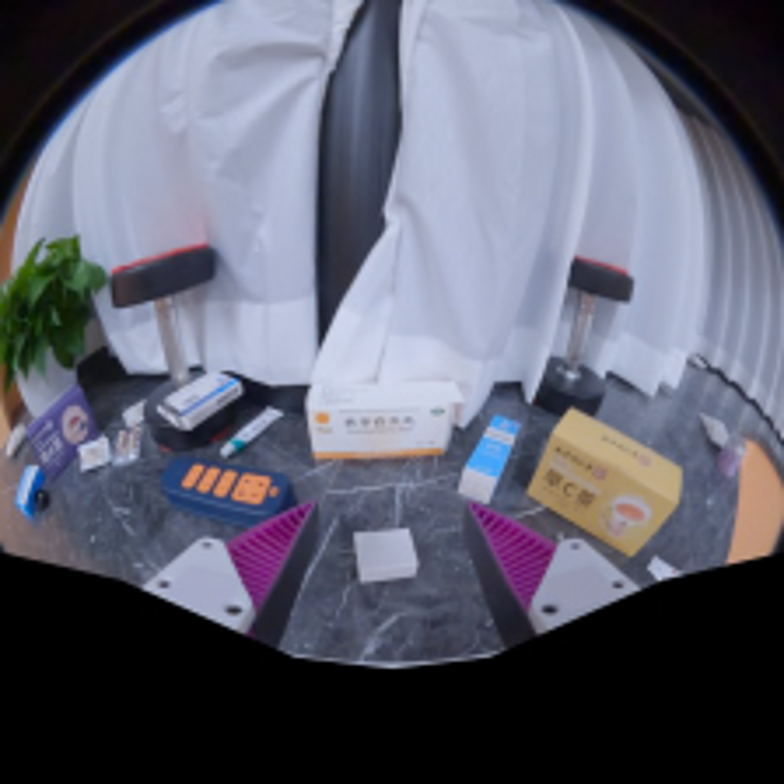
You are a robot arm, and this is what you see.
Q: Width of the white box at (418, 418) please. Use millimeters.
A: It measures about 87mm.
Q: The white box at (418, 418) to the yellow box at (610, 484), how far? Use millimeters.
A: Estimated: 232mm.
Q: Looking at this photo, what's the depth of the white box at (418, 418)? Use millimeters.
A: It's roughly 359mm from the lens.
